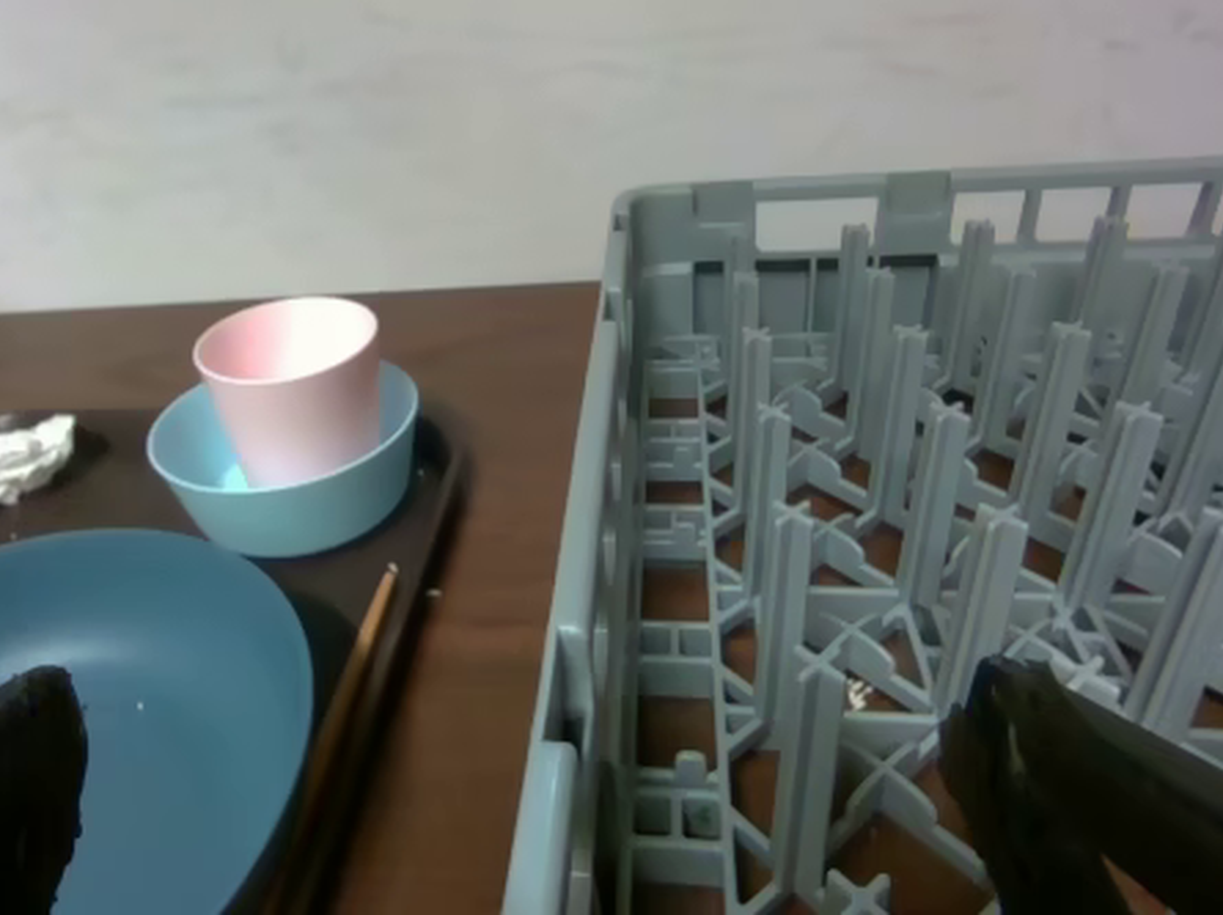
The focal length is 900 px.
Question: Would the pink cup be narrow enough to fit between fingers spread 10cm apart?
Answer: Yes

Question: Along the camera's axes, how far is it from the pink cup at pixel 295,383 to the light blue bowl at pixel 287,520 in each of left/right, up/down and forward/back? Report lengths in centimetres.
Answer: 0.8cm left, 5.5cm down, 2.1cm forward

